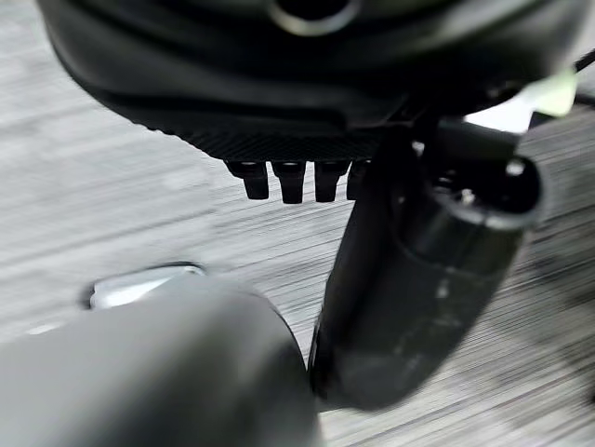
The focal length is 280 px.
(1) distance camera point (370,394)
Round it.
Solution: Point (370,394) appears at a camera distance of 7cm.
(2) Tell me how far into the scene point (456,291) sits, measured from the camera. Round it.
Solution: From the lens, point (456,291) is about 5cm away.
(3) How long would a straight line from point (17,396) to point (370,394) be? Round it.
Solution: The distance from point (17,396) to point (370,394) is 17cm.
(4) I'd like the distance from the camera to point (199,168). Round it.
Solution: From the lens, point (199,168) is about 61cm away.
